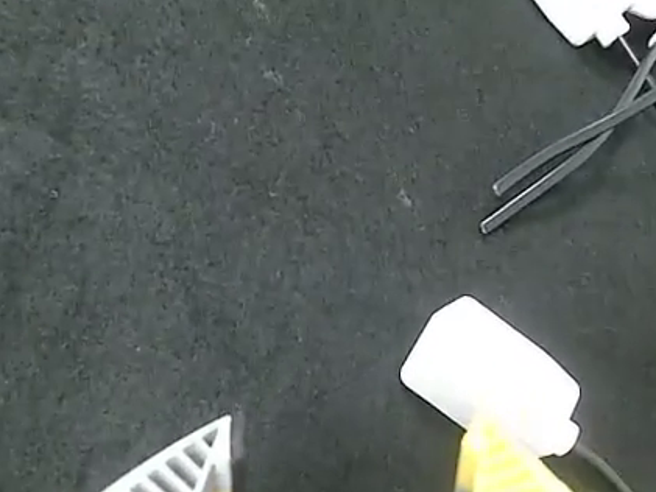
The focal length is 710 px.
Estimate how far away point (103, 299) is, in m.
0.204
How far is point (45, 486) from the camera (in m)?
0.184
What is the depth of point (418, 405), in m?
0.219
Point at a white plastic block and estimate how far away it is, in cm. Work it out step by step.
Pixel: (471, 365)
Edge pixels: (423, 330), (576, 441)
Apparent size = sqrt((576 - 423)^2 + (441 - 330)^2) = 189 px
True size ≈ 5.6 cm
Distance = focal length * true size / apparent size = 710 * 5.6 / 189 = 21.0 cm
